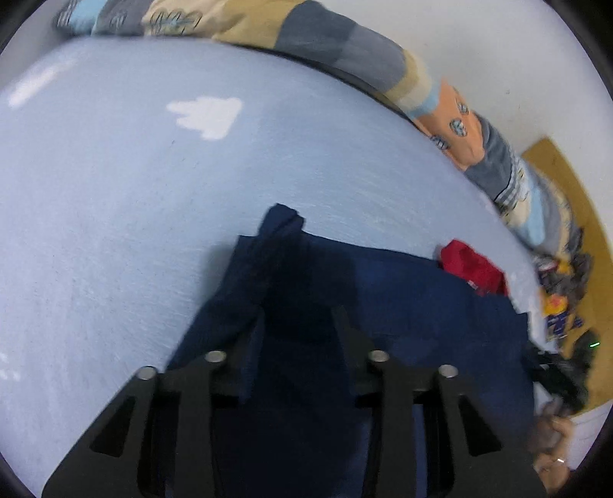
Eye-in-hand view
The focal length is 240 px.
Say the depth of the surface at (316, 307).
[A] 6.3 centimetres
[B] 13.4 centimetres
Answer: B
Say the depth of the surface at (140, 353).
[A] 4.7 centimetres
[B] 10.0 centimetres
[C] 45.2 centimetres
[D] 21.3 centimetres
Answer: B
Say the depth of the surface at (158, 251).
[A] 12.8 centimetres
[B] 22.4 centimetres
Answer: A
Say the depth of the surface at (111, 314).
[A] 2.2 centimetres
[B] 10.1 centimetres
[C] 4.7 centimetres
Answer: B
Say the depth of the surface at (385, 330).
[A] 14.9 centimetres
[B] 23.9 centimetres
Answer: A
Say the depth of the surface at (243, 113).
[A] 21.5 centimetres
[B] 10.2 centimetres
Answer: A
